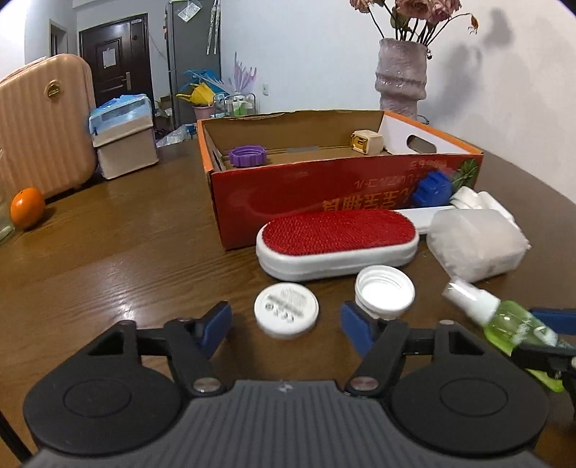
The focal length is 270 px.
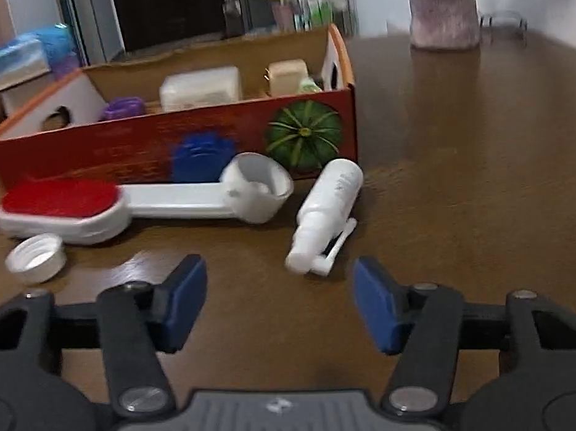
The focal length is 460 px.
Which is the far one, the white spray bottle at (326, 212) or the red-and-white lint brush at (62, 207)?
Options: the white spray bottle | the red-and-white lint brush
the red-and-white lint brush

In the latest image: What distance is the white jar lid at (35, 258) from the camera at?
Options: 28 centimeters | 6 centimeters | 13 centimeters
28 centimeters

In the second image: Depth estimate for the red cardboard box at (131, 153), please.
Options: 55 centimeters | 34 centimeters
34 centimeters

